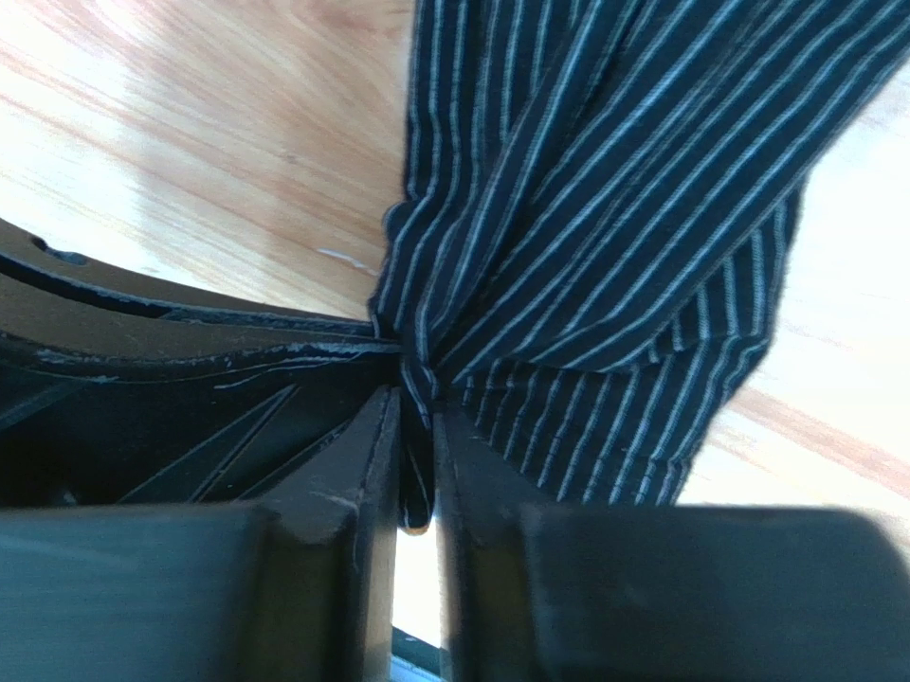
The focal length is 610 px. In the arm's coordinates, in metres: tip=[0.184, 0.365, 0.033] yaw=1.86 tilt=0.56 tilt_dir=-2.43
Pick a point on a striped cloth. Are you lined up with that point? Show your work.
Striped cloth: pixel (623, 121)
Going straight down, the gripper lands at: (417, 409)
Error right in the picture ≈ 0.042 m
Error up in the picture ≈ 0.066 m
Picture right, in the arm's axes = (cos(yaw), sin(yaw)) = (cos(1.86), sin(1.86)) = (-0.285, 0.958)
Picture up, in the arm's axes = (-sin(yaw), cos(yaw)) = (-0.958, -0.285)
Move = error right × picture right + error up × picture up = 0.042 × (-0.285, 0.958) + 0.066 × (-0.958, -0.285) = (-0.075, 0.021) m
New position = tip + move = (0.184, 0.365) + (-0.075, 0.021) = (0.109, 0.386) m
Distance to move = √((-0.075)² + 0.021²) = 0.078 m
Lined up (within 0.02 m)? 0.078 ≥ 0.02, so no
